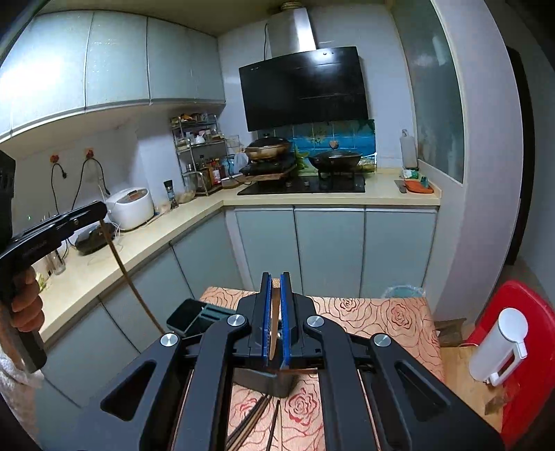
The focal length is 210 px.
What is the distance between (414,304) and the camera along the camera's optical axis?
0.44m

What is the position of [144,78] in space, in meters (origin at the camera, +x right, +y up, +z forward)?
(-0.730, 0.827, 0.797)

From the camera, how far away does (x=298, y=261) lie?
1.24m

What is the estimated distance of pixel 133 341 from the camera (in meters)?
0.65

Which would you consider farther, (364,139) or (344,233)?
(364,139)

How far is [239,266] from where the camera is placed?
1451 millimetres

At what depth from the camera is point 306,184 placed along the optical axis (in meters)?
1.24

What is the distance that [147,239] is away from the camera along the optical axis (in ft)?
2.79

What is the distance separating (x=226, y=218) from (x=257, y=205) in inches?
9.49

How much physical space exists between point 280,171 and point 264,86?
66.3 centimetres

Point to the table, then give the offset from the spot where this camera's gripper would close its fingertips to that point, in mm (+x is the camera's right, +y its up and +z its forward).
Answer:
(382, 312), offset (264, -175, 327)

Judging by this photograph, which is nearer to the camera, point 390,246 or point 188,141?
point 390,246

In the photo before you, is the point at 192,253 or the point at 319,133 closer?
the point at 192,253

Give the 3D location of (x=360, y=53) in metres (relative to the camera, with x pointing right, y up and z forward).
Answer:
(0.580, 1.194, 1.013)

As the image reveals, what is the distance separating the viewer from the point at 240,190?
1.37 m

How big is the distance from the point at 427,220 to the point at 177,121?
1.61 metres

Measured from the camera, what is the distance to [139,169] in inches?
43.94

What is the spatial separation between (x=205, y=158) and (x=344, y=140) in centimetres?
101.5
